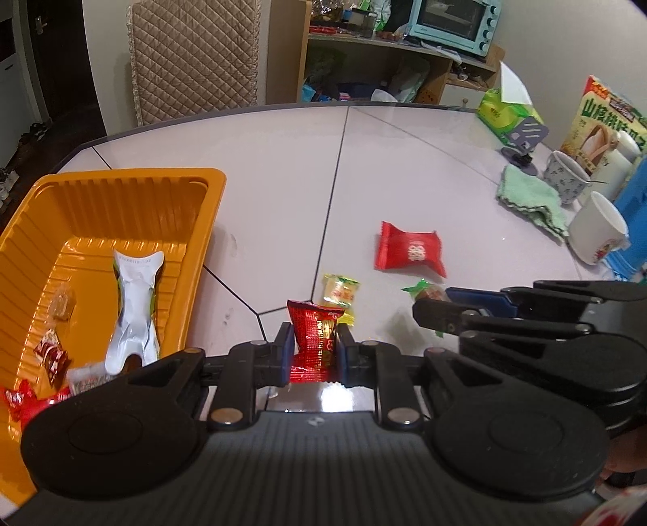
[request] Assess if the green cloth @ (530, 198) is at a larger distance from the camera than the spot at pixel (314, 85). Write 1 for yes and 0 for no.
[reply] 0
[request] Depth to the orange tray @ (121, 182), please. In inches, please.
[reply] About 8.5 inches
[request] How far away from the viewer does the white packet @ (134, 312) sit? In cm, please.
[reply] About 18.6 centimeters
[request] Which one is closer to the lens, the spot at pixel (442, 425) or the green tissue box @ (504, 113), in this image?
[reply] The spot at pixel (442, 425)
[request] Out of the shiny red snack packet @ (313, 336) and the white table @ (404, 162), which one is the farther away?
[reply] The white table
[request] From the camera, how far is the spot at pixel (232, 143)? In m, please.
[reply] About 0.375 meters
